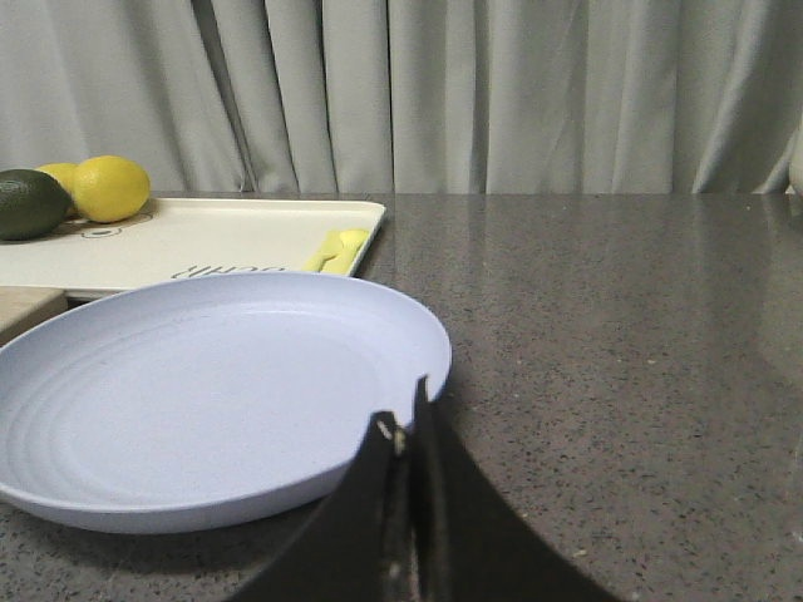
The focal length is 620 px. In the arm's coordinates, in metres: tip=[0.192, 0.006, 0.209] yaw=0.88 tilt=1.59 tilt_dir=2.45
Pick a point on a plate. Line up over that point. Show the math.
Plate: at (190, 390)
Where the gripper would land: below the picture
Offset right in the picture: about -0.118 m
Offset up in the picture: about 0.189 m
Picture right, in the arm's axes = (cos(yaw), sin(yaw)) = (cos(0.88), sin(0.88)) = (0.637, 0.771)
Picture up, in the arm's axes = (-sin(yaw), cos(yaw)) = (-0.771, 0.637)
Move = offset right * picture right + offset up * picture up = -0.118 * (0.637, 0.771) + 0.189 * (-0.771, 0.637) = (-0.221, 0.029) m
Target = tip + move = (0.192, 0.006) + (-0.221, 0.029) = (-0.029, 0.035) m
Distance to move = sqrt((-0.221)^2 + 0.029^2) = 0.223 m
Lined up before the move (within 0.02 m)? 0.223 >= 0.02, so no
